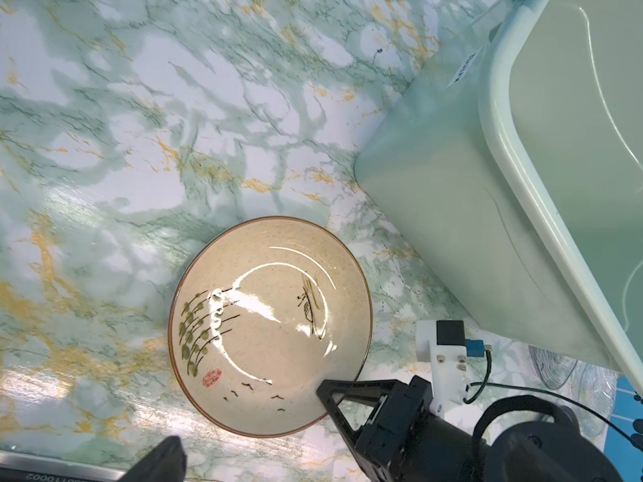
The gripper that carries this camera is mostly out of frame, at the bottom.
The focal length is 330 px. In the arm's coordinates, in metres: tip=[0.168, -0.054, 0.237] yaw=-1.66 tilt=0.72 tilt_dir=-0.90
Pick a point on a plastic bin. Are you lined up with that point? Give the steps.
Plastic bin: at (486, 206)
Going straight down, the gripper lands at: (201, 333)
Offset right in the picture ≈ 0.174 m
Offset up in the picture ≈ 0.093 m
Picture right, in the arm's axes = (cos(yaw), sin(yaw)) = (cos(-1.66), sin(-1.66)) = (-0.089, -0.996)
Picture up, in the arm's axes = (-sin(yaw), cos(yaw)) = (0.996, -0.089)
Move = offset right · picture right + offset up · picture up = 0.174 · (-0.089, -0.996) + 0.093 · (0.996, -0.089) = (0.077, -0.182) m
Target = tip + move = (0.168, -0.054) + (0.077, -0.182) = (0.245, -0.236) m
Distance to move = √(0.077² + (-0.182)²) = 0.198 m
Lined up (within 0.02 m)? 0.198 ≥ 0.02, so no
